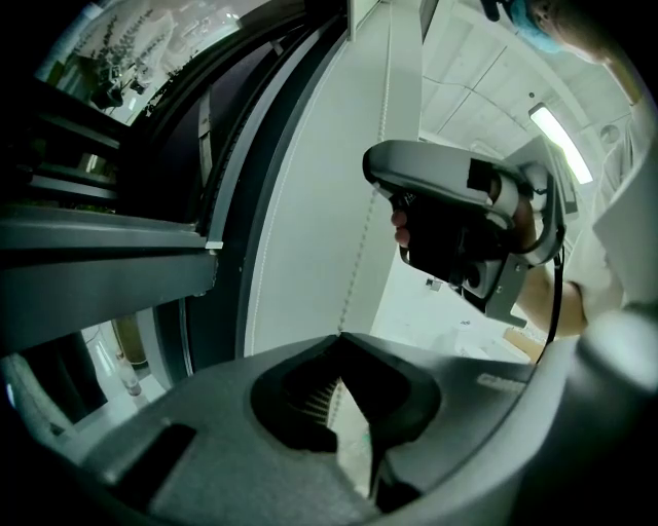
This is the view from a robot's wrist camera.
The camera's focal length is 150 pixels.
### What's the range from the camera to the surface at (307, 243), in cm? Digits only.
24.8

### the camera and the surface at (248, 172) more than 44 cm apart? Write 1 for yes and 0 for no.
0

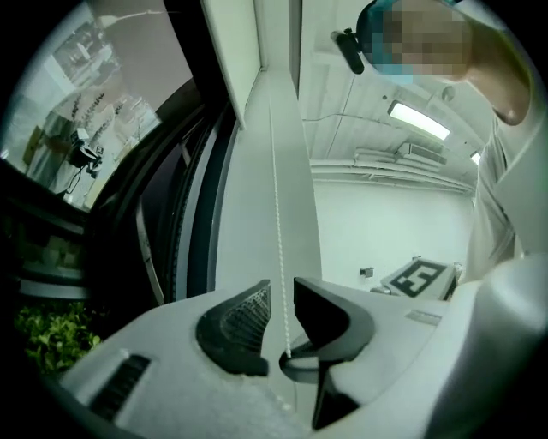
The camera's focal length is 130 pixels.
### What's the range from the camera to the surface at (390, 211), in cm? Digits only.
175.9

### the camera and the surface at (297, 133) more than 70 cm apart? Write 1 for yes and 0 for no.
0

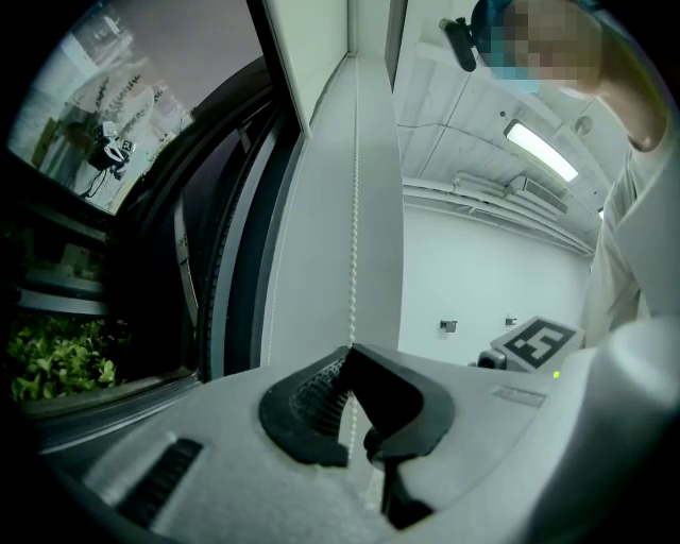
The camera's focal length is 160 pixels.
### What's the range from the camera to the surface at (459, 191), in cm? Digits only.
142.3

### the camera and the surface at (464, 285) more than 100 cm apart? Write 1 for yes and 0 for no.
1

